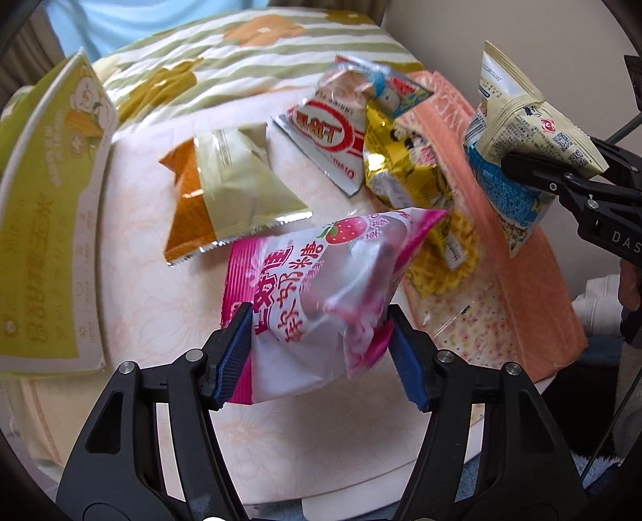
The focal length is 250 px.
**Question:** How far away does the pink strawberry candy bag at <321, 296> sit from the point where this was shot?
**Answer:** 0.098 metres

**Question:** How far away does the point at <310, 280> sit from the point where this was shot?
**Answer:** 0.105 metres

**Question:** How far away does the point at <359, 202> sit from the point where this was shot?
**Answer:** 0.216 metres

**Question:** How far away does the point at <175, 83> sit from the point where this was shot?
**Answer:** 0.501 metres

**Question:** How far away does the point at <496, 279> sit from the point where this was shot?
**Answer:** 0.197 metres

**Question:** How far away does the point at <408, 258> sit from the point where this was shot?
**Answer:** 0.102 metres

